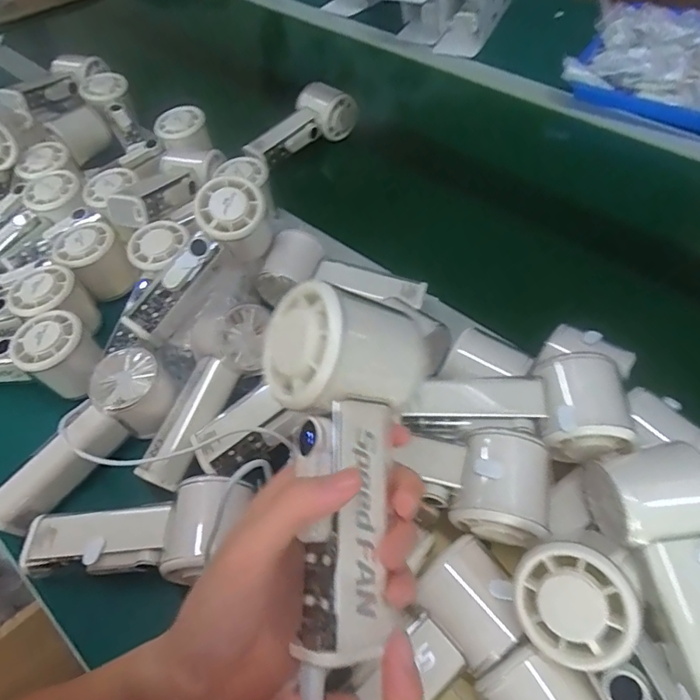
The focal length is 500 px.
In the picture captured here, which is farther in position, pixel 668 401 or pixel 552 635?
pixel 668 401

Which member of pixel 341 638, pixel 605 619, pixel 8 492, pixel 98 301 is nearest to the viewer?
pixel 341 638

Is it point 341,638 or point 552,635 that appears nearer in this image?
point 341,638

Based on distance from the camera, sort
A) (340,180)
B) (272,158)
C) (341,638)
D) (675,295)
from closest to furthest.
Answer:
1. (341,638)
2. (675,295)
3. (272,158)
4. (340,180)

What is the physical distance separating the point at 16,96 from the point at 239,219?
0.446 meters

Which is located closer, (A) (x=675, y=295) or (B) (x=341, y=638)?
(B) (x=341, y=638)

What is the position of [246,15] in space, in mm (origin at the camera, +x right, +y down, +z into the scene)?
(-230, -749, 1113)

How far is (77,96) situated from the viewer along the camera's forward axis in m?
0.651

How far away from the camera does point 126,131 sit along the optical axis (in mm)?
602

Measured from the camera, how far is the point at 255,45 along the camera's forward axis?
120.0 centimetres

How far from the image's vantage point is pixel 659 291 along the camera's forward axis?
54.6 centimetres

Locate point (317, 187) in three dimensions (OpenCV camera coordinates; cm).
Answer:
(-4.6, -23.4, 71.7)

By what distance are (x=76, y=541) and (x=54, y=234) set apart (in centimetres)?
31.7

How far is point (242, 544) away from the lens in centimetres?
18.0

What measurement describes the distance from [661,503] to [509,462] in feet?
0.276

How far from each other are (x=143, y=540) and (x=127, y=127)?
50.0 cm

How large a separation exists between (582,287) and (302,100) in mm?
410

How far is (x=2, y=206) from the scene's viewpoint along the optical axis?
51.9 centimetres

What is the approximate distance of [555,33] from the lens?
0.879 m

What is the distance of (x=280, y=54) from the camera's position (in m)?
1.220

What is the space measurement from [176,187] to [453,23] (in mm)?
592

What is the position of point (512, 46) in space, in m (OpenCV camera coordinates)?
(0.276, -0.514, 0.842)

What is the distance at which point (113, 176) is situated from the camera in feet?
1.672
